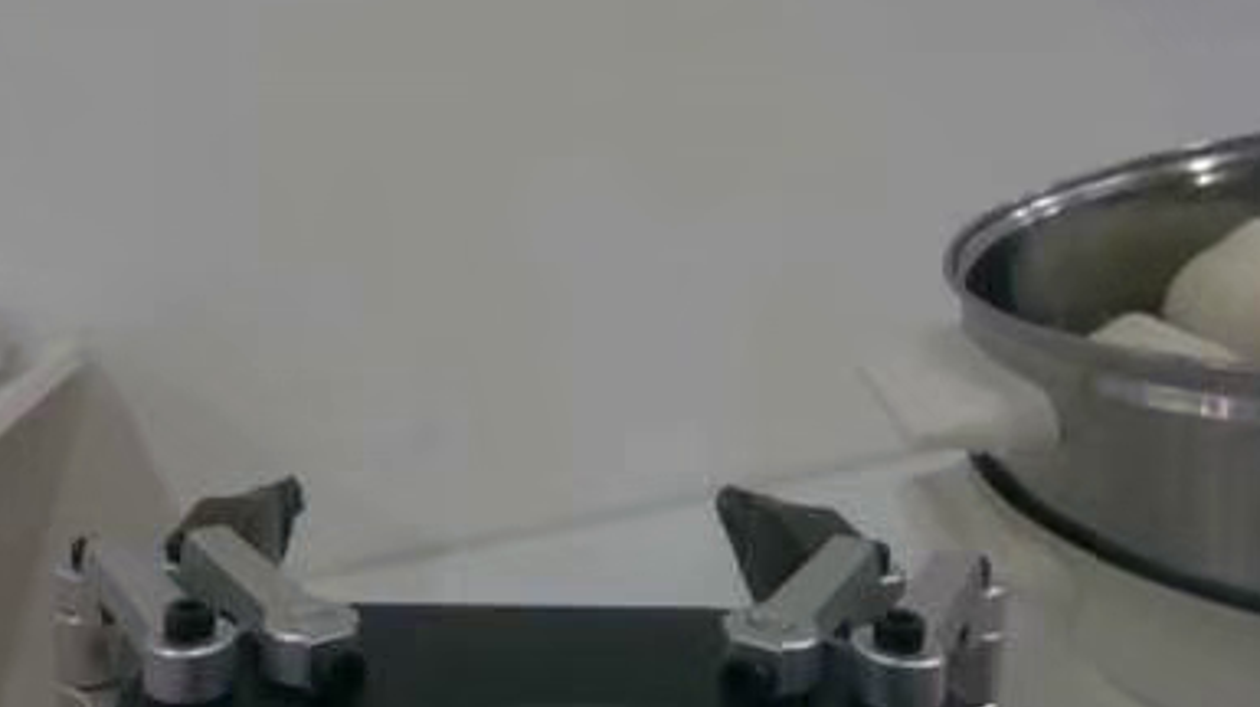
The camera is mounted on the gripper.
Check whether the handle seen at (960, 400) measures more than 10 cm from side to side. True or false?

False

What depth does the camera see the handle seen at (960, 400) at, in centimetres?

About 35.6 cm

